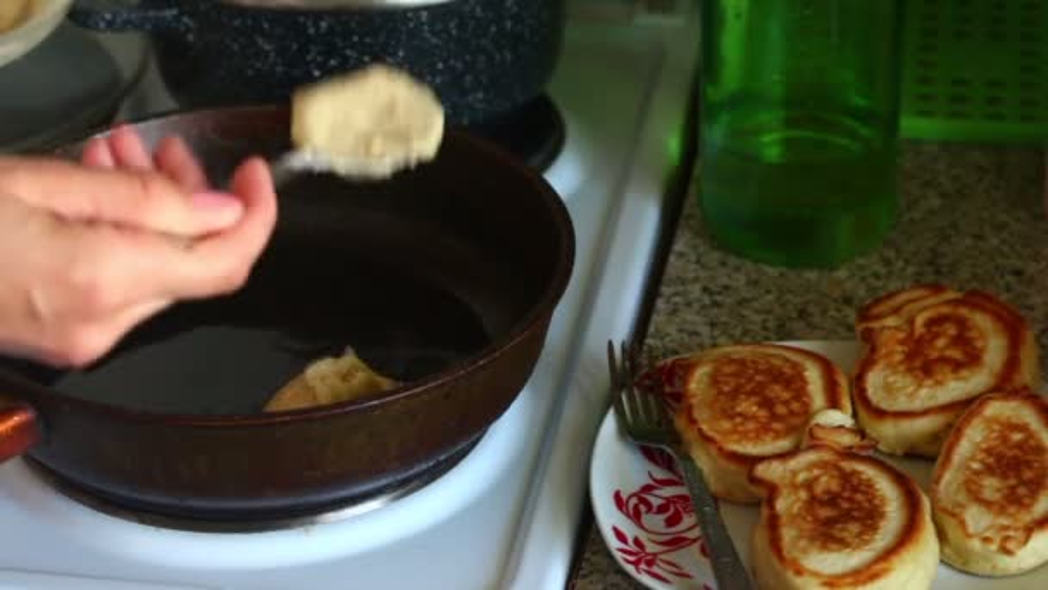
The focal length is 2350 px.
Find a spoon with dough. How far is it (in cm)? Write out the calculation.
Location: (362, 125)
Endpoints: (271, 163), (442, 109)
Apparent size = √((442 - 271)² + (163 - 109)²) = 179 px
True size ≈ 7.5 cm
Distance from the camera = focal length × true size / apparent size = 2350 × 7.5 / 179 = 98.5 cm
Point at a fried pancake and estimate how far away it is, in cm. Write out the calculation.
Location: (995, 487)
Endpoints: (985, 575), (1005, 394)
Apparent size = √((1005 - 985)² + (575 - 394)²) = 182 px
True size ≈ 7.0 cm
Distance from the camera = focal length × true size / apparent size = 2350 × 7.0 / 182 = 90.4 cm
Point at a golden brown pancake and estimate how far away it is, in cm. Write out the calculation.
Location: (935, 363)
Endpoints: (855, 411), (1017, 313)
Apparent size = √((1017 - 855)² + (411 - 313)²) = 189 px
True size ≈ 7.8 cm
Distance from the camera = focal length × true size / apparent size = 2350 × 7.8 / 189 = 97.0 cm
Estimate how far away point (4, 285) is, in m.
0.84
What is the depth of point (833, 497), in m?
0.90
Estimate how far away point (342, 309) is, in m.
1.07
